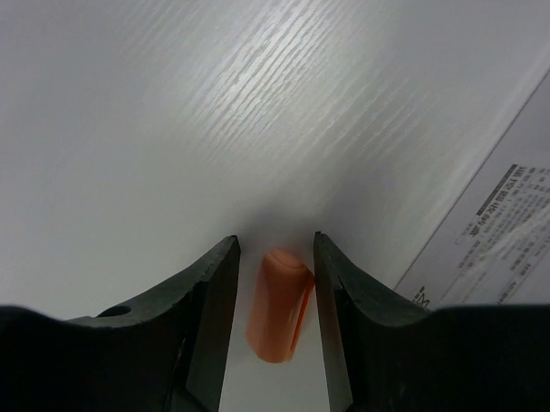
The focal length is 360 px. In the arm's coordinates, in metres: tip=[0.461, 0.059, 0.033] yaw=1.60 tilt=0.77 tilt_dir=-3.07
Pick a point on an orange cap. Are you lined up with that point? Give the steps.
Orange cap: pixel (284, 284)
Going straight down, the gripper lands at: (275, 243)
Offset right in the picture ~ 0.006 m
Offset up in the picture ~ -0.012 m
Picture right, in the arm's axes = (cos(yaw), sin(yaw)) = (cos(1.60), sin(1.60)) = (-0.029, 1.000)
Picture up, in the arm's axes = (-sin(yaw), cos(yaw)) = (-1.000, -0.029)
Move = offset right * picture right + offset up * picture up = 0.006 * (-0.029, 1.000) + (-0.012) * (-1.000, -0.029) = (0.012, 0.006) m
Goal = tip + move = (0.461, 0.059) + (0.012, 0.006) = (0.473, 0.065) m
Distance to move = sqrt(0.012**2 + 0.006**2) = 0.013 m
Lined up (within 0.02 m)? 0.013 < 0.02, so yes
